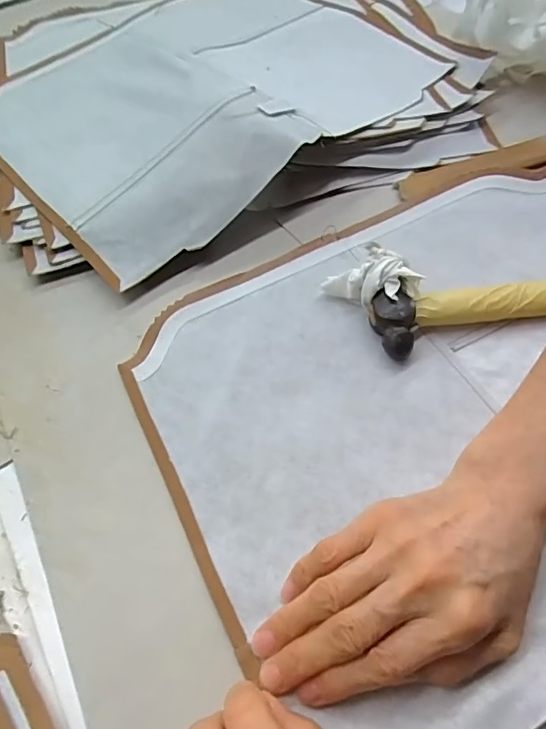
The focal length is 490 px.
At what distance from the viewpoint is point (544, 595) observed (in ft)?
0.85

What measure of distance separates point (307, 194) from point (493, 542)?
30.7 centimetres

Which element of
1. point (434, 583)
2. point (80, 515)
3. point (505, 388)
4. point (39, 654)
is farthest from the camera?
point (505, 388)

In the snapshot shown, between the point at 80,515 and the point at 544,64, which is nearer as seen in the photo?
the point at 80,515

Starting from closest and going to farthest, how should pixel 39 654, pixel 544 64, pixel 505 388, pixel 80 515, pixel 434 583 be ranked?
pixel 434 583, pixel 39 654, pixel 80 515, pixel 505 388, pixel 544 64

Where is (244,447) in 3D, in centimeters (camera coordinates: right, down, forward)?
(-1.8, 5.3, 31.4)

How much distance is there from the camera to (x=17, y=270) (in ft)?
1.29

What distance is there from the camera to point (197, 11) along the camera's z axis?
0.55 meters

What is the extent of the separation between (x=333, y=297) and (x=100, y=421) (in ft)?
0.61

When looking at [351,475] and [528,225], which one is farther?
[528,225]

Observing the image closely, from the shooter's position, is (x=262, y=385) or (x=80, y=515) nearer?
(x=80, y=515)

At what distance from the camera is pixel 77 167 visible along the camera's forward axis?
431 mm

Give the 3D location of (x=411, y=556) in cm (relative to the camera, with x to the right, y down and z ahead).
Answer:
(6.4, 8.8, 22.7)

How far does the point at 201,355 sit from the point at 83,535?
0.448ft

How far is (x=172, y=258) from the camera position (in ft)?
1.26

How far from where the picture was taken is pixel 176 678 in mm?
250

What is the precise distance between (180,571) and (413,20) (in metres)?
0.59

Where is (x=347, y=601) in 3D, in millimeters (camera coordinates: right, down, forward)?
(34, 110, 229)

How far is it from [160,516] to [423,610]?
15.4cm

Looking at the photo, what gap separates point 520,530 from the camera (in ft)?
0.80

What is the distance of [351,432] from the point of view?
315mm

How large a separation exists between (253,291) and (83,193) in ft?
0.56

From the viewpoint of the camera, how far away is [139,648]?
0.850ft
